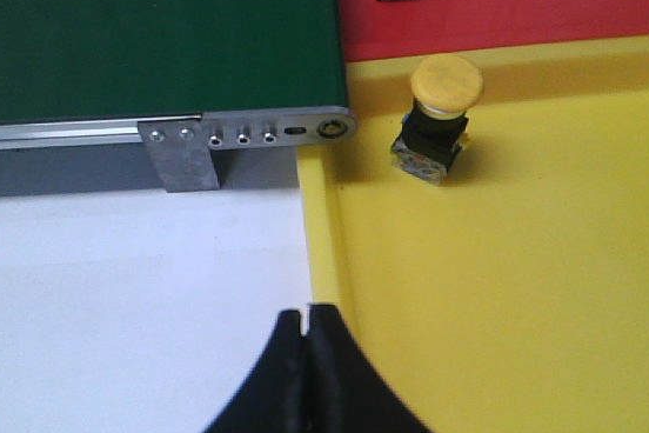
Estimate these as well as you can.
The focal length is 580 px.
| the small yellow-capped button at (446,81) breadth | 3.6 centimeters |
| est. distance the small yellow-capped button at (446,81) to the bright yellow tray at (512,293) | 12.1 centimeters |
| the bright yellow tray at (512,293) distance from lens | 31.8 centimeters |
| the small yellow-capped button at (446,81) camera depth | 29.7 centimeters |
